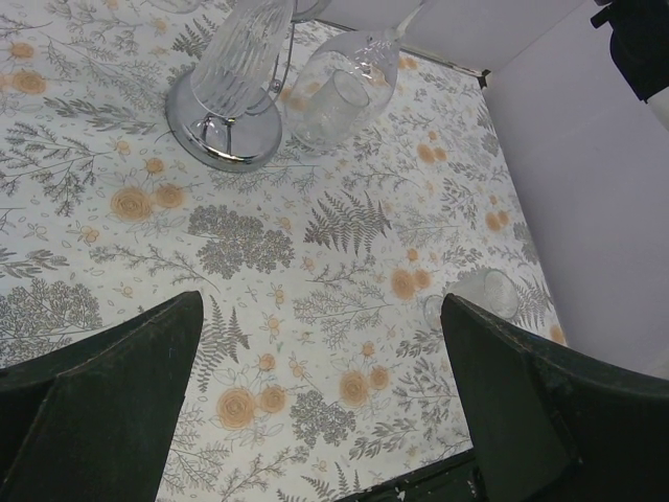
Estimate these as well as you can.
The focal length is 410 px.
Of the point at column 466, row 166 and the point at column 96, row 425, the camera is closer to the point at column 96, row 425.
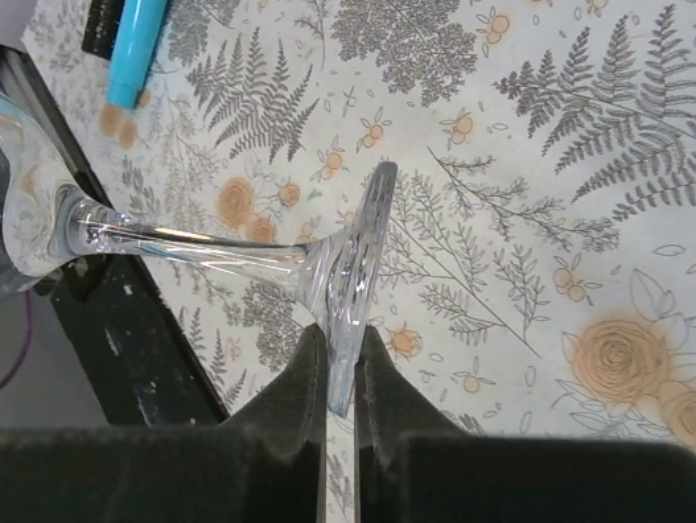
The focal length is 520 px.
Of the point at column 322, row 34 and the point at column 37, row 324, the camera is closer to the point at column 322, row 34.
